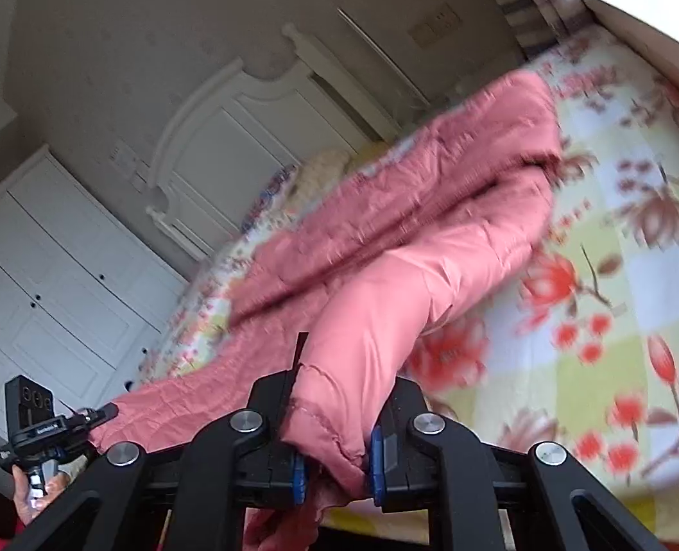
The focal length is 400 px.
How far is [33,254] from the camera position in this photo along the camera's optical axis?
197.3 centimetres

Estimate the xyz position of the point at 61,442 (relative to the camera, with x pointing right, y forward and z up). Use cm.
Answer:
(-35.1, 38.3, -22.0)

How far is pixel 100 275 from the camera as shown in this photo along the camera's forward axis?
2.32 metres

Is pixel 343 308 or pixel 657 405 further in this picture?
pixel 657 405

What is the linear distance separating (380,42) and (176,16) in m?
0.89

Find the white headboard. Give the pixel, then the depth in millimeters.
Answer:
[228, 147], 1731 millimeters

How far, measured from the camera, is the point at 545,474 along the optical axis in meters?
0.07

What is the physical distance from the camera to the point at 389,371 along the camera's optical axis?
0.327 feet

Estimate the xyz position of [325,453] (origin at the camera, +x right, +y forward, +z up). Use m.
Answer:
(-0.003, 0.082, -0.040)

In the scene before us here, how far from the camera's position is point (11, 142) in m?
2.08

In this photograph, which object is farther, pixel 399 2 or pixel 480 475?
pixel 399 2

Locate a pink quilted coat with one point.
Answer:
[395, 224]

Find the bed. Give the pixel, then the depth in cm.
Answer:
(670,237), 18.7 cm

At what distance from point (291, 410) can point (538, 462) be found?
0.06 metres

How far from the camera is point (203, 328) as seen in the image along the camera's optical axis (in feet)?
2.67

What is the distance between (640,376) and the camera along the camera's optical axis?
162 mm

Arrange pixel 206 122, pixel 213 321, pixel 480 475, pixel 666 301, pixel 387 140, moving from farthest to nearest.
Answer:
pixel 206 122, pixel 387 140, pixel 213 321, pixel 666 301, pixel 480 475

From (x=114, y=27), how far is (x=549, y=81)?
6.261ft

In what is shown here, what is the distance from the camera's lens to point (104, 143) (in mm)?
2028

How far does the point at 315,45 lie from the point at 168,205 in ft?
4.80
